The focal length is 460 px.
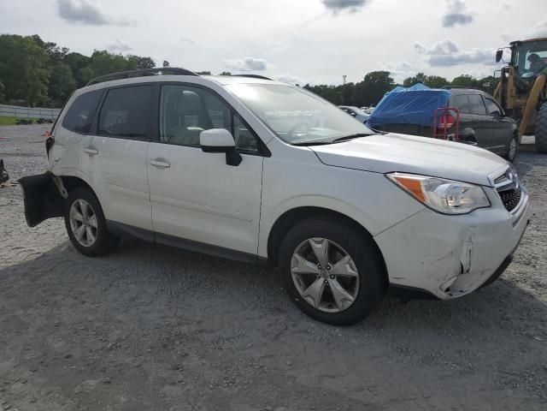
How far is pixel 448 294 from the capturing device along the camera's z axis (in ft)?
9.59

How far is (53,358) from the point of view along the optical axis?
2992mm

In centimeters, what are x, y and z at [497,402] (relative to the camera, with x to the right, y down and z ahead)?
(119, 105, 246)

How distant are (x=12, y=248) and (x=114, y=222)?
1.57 meters

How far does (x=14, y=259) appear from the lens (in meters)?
4.88

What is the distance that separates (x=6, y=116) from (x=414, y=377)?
205ft

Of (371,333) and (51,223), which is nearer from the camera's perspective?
(371,333)

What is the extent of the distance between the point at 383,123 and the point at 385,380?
7.77m

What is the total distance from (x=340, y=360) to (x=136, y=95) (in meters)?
3.04

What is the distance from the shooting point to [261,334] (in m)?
3.25

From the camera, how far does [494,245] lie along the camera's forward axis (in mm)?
2857

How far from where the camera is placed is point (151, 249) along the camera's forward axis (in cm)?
511

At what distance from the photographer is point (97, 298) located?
12.8ft

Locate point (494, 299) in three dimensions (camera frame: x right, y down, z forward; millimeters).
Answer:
(1741, 738, 3641)

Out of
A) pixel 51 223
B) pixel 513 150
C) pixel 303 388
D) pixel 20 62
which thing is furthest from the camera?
pixel 20 62

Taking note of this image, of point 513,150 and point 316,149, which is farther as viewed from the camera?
point 513,150

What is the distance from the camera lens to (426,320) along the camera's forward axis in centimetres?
335

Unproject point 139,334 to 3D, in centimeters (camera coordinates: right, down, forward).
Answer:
(-95, 91, 328)

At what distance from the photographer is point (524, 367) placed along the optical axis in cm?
275

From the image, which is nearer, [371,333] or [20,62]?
[371,333]

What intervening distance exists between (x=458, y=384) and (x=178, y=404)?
1.58m

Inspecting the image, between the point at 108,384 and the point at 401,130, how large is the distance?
817 cm

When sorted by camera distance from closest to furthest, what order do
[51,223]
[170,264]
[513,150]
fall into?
[170,264], [51,223], [513,150]
